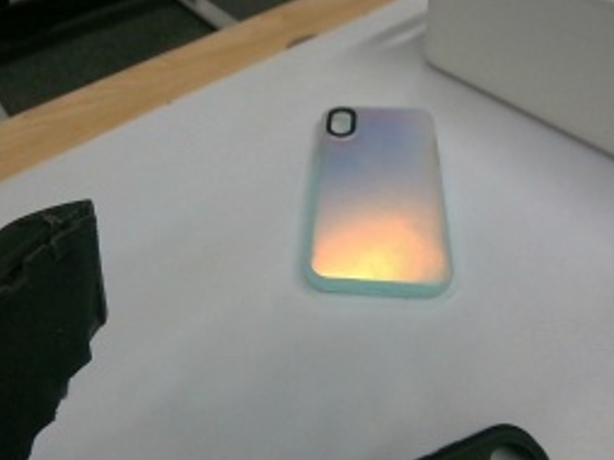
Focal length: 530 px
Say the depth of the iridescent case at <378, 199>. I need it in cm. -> About 30 cm.
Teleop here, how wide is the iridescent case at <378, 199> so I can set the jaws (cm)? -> 8 cm wide.
